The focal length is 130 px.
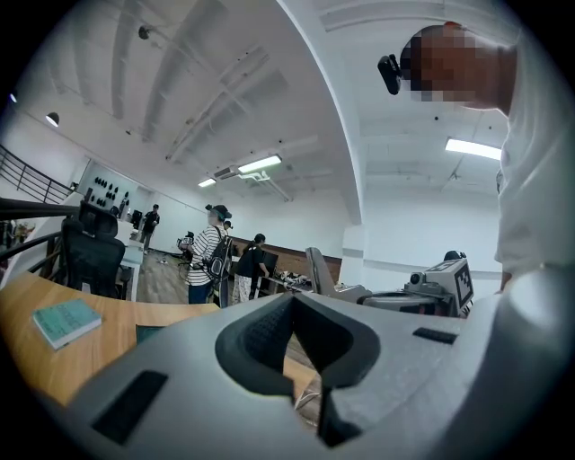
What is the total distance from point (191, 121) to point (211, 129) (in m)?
0.568

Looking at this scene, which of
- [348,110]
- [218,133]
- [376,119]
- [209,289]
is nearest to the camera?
[348,110]

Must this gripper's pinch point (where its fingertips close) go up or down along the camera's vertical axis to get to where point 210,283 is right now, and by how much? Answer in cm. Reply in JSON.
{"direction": "down", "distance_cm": 52.4}

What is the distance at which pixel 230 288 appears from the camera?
3.191 m

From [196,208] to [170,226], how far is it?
1241mm

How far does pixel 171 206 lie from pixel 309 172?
5043 mm

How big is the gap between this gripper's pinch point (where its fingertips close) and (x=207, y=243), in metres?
1.402

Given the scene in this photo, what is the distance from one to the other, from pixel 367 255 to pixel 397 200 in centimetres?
135.5

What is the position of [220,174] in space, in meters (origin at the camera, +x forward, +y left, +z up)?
(3.215, 1.786, 1.393)

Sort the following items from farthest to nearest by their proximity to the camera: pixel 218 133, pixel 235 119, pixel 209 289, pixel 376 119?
pixel 218 133
pixel 235 119
pixel 376 119
pixel 209 289

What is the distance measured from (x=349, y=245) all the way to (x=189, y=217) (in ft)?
18.257

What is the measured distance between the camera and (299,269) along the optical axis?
3.248 meters

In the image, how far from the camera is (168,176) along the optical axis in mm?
3992

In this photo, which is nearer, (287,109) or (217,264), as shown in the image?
(217,264)

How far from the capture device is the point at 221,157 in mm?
3441

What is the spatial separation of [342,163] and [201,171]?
516.3 cm

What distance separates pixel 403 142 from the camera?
5.270ft

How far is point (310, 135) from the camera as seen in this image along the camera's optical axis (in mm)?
2231

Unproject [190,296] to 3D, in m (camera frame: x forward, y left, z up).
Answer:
(1.121, 0.996, -0.707)

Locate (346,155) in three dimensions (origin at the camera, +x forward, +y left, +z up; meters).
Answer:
(1.047, -0.499, 0.624)

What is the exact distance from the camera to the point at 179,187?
434.1cm

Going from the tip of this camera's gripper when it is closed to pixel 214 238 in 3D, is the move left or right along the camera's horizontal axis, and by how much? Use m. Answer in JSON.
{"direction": "left", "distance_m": 0.770}

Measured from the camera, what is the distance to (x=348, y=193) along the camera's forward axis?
161.4cm

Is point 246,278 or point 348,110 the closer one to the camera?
point 348,110

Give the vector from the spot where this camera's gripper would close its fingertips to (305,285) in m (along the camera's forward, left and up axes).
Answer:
(2.425, -0.311, -1.077)

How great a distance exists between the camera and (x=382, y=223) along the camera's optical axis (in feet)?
8.227

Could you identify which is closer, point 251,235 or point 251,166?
point 251,166
